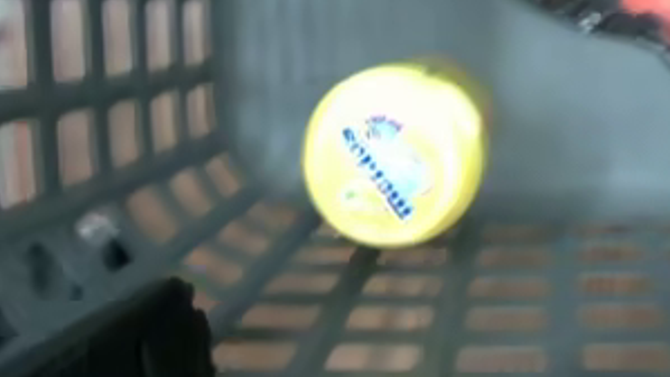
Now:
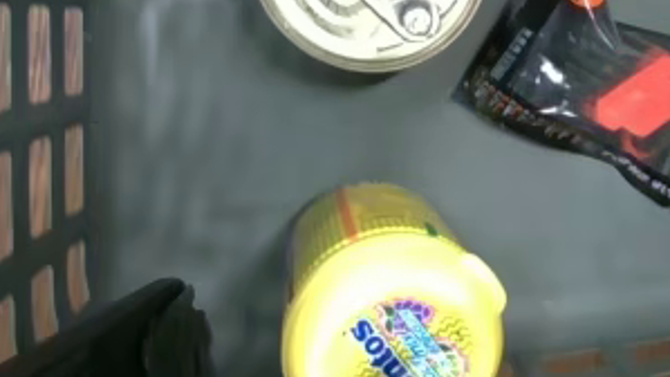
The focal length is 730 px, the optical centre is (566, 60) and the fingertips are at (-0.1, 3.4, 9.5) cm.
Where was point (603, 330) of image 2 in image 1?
[653, 211]
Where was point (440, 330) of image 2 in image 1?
[411, 145]
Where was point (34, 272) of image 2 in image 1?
[154, 95]
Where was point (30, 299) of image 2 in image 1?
[149, 112]
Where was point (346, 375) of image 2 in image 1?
[338, 171]
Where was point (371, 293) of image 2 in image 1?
[358, 108]
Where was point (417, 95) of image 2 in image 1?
out of view
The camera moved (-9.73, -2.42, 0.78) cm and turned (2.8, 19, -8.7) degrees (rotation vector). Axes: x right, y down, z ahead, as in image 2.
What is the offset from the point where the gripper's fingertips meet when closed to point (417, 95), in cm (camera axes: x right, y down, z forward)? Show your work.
Match in image 1: out of view, so can't triangulate
Depth ≈ 27.1 cm
Right of the camera = (x − centre x) × depth ÷ focal length = (417 − 566) × 27.1 ÷ 730 = -5.5 cm
Down from the camera = (y − centre y) × depth ÷ focal length = (95 − 60) × 27.1 ÷ 730 = 1.3 cm
Offset = (right, down, depth) − fingertips = (-5.5, 1.3, 27.1) − (-0.1, 3.4, 9.5) = (-5.4, -2.1, 17.6) cm
Between the fingers? no
